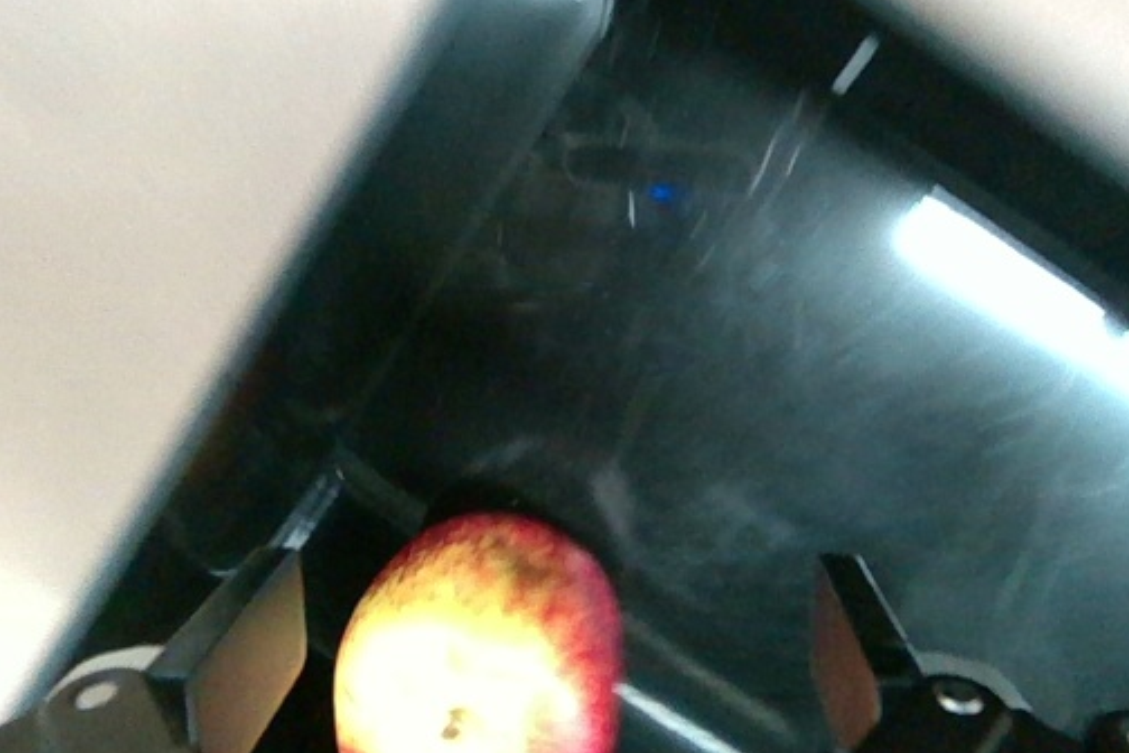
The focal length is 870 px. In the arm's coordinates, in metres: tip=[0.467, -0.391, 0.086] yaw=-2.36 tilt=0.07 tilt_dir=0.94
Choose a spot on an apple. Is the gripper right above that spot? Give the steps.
Apple: at (478, 657)
Spot straight below the gripper: (558, 598)
Error right in the image ≈ -0.014 m
Error up in the image ≈ -0.007 m
Image right, in the arm's axes = (cos(yaw), sin(yaw)) = (cos(-2.36), sin(-2.36)) = (-0.710, -0.704)
Image up, in the arm's axes = (-sin(yaw), cos(yaw)) = (0.704, -0.710)
Move = error right × image right + error up × image up = -0.014 × (-0.710, -0.704) + (-0.007) × (0.704, -0.710) = (0.005, 0.015) m
Target = tip + move = (0.467, -0.391) + (0.005, 0.015) = (0.472, -0.376) m
Length of the move = √(0.005² + 0.015²) = 0.016 m
Lined up (within 0.02 m)? 0.016 < 0.02, so yes
